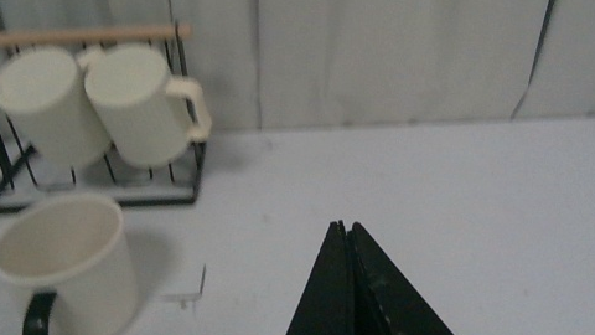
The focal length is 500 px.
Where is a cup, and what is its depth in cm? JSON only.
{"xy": [60, 257], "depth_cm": 41.2}
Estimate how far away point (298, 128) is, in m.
0.66
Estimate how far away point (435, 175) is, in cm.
56.5
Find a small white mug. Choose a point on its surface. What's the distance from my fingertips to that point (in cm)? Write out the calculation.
Where the fingertips would meet: at (324, 231), depth ≈ 10.0 cm
Small white mug: at (39, 88), depth ≈ 43.0 cm
Forward = object depth − fingertip depth = 43.0 − 10.0 = 33.0 cm
Right of the fingertips ≈ -22.4 cm
Down from the fingertips ≈ -5.0 cm
Distance = √(forward² + right² + down²) = √(33.0² + (-22.4)² + (-5.0)²) = 40.2 cm
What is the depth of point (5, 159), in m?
0.55
